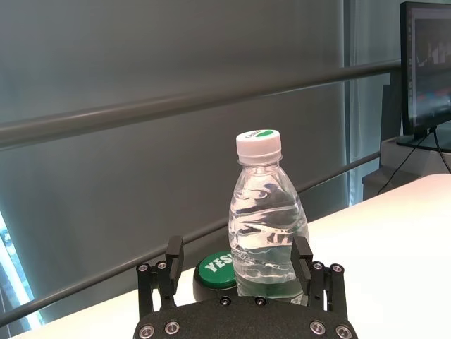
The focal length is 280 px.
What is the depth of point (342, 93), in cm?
120.8
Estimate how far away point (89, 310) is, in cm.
36.1
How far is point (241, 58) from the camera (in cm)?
92.4
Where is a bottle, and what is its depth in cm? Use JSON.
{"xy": [266, 218], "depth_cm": 18.5}
